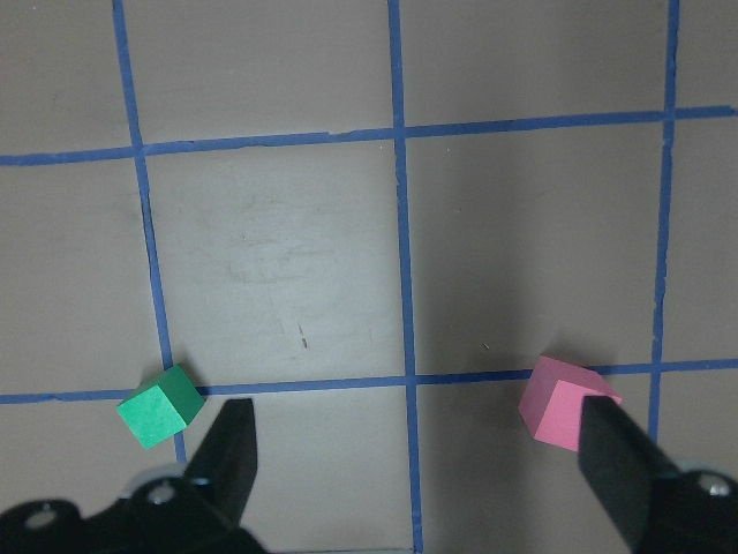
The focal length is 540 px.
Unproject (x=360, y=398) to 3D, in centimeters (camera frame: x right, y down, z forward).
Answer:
(-1.8, 12.3, 53.8)

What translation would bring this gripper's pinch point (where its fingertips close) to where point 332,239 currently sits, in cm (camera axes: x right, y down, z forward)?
(-5.4, -7.2, 34.6)

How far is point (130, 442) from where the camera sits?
55.2 centimetres

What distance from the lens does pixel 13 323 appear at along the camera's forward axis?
528 mm

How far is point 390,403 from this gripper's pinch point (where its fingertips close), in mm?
390

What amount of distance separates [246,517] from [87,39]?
48.7 centimetres

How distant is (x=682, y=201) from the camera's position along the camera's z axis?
1.618ft

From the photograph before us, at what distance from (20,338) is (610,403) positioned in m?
0.572

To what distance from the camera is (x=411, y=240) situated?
1.654 feet

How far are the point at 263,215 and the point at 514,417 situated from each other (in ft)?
1.036

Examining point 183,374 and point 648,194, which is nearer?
point 648,194

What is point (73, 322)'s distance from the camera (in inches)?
20.73

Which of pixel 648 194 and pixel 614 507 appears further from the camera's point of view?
pixel 648 194

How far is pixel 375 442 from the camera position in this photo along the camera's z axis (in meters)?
0.548

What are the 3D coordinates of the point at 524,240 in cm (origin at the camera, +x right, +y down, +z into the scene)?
(13.6, -3.2, 50.2)

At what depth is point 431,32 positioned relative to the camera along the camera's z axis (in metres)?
0.467

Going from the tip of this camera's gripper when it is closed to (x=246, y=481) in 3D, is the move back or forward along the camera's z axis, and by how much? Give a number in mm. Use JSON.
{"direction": "back", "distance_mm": 25}

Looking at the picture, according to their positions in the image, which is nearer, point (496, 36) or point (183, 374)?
point (496, 36)

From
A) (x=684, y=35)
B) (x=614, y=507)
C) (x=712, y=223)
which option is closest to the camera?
(x=614, y=507)

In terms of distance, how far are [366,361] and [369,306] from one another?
56mm

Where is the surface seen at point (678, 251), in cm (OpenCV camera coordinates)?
(28.0, -2.3, 50.2)

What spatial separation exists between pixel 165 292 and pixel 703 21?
0.542 m

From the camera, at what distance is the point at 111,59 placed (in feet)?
1.560

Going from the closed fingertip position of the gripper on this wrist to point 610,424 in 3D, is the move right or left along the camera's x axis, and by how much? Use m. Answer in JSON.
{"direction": "right", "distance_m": 0.043}

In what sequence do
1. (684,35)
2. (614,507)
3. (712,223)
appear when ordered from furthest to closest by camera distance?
(712,223) > (684,35) > (614,507)

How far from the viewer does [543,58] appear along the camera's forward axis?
0.470 meters

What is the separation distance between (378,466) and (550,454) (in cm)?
17.5
